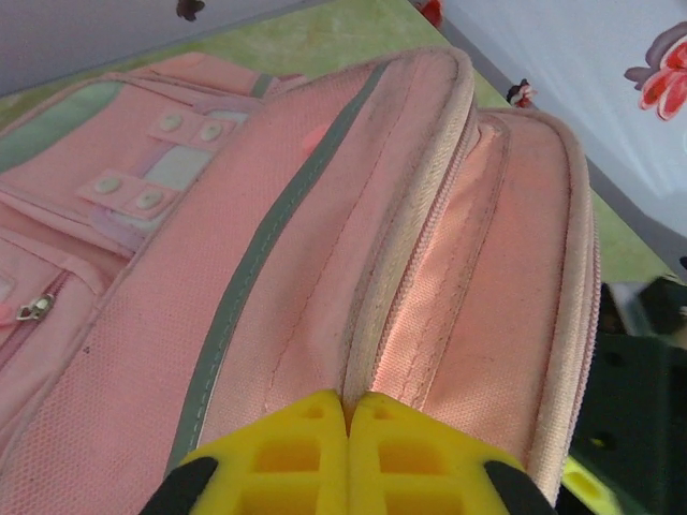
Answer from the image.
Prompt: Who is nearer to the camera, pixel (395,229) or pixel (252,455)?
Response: Pixel (252,455).

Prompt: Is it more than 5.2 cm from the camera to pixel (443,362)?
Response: Yes.

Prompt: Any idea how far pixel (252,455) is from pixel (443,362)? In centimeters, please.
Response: 6.3 cm.

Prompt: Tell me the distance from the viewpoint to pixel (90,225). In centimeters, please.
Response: 24.0 cm.

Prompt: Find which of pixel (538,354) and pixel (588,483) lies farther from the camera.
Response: Pixel (588,483).

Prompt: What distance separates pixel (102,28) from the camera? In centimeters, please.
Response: 37.1 cm.

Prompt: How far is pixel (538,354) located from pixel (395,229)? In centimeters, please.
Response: 4.8 cm.

